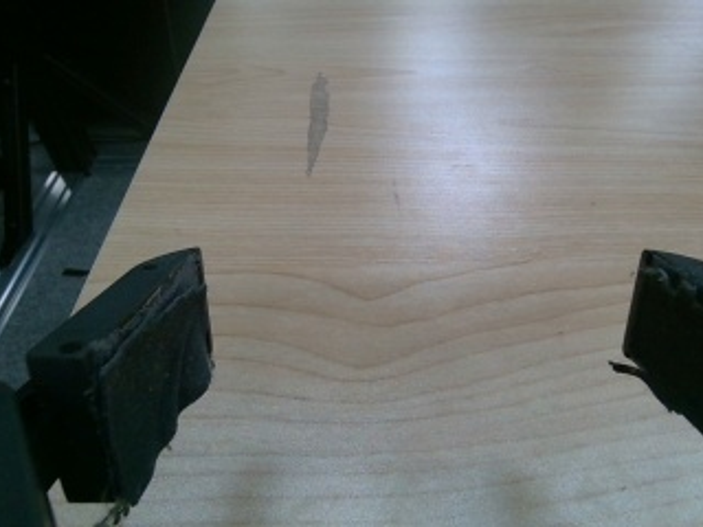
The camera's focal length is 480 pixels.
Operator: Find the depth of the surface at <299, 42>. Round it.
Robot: 29 cm.
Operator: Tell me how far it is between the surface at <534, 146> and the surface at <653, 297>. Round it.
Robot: 15 cm.
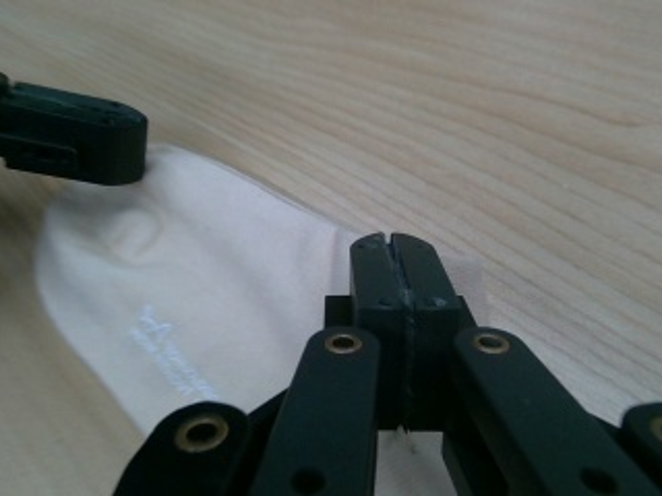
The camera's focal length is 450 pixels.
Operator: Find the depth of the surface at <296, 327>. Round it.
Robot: 14 cm.
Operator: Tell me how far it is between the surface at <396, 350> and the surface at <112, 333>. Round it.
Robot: 12 cm.
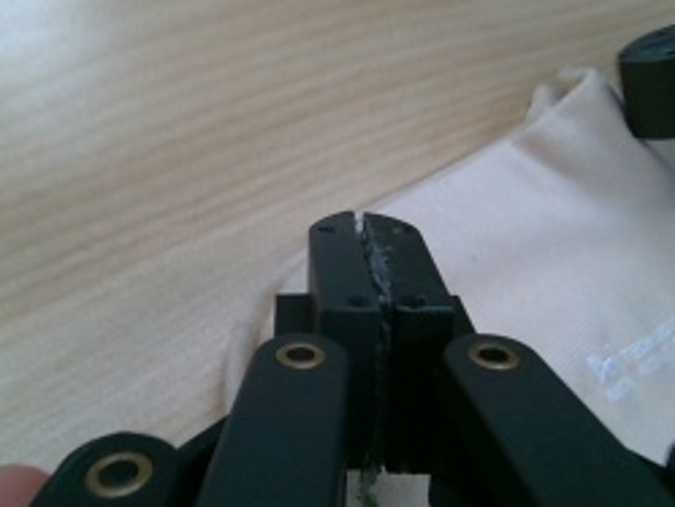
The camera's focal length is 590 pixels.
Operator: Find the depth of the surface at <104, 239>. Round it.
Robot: 12 cm.
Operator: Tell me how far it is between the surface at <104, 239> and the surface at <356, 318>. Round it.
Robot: 7 cm.
